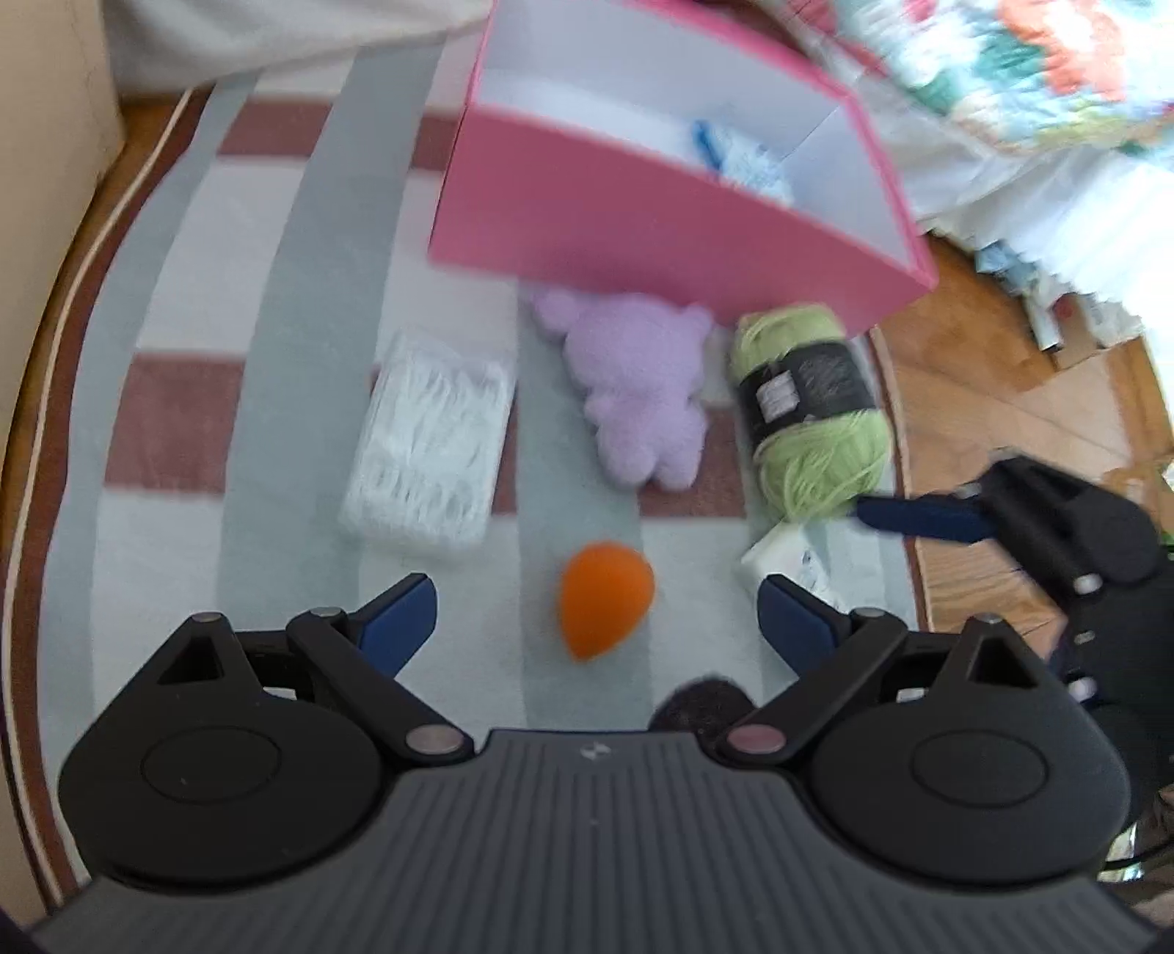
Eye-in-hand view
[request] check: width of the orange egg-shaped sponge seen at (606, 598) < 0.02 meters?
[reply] No.
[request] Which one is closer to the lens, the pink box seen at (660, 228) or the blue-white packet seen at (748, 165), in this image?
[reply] The pink box.
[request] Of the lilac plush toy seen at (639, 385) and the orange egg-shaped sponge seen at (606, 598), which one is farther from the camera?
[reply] The lilac plush toy.
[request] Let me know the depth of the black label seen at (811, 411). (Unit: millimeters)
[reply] 266 millimeters.
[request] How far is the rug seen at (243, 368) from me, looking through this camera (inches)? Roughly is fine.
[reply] 9 inches.
